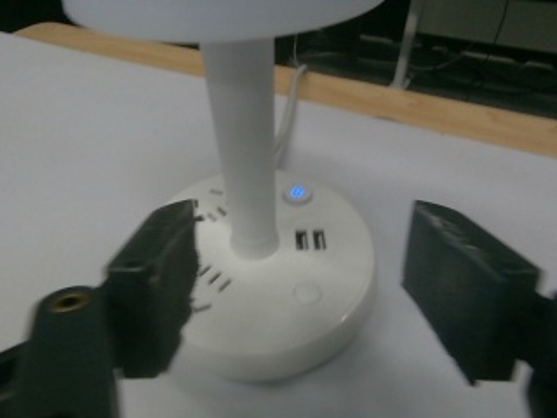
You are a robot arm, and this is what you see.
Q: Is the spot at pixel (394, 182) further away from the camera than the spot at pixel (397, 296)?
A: yep
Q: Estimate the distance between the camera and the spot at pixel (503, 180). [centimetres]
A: 26.7
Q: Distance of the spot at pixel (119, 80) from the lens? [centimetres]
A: 37.4
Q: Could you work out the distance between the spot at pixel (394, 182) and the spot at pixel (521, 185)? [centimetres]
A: 8.6
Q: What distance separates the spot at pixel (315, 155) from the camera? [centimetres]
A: 28.5
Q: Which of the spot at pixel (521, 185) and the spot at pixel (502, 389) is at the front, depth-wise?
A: spot at pixel (502, 389)
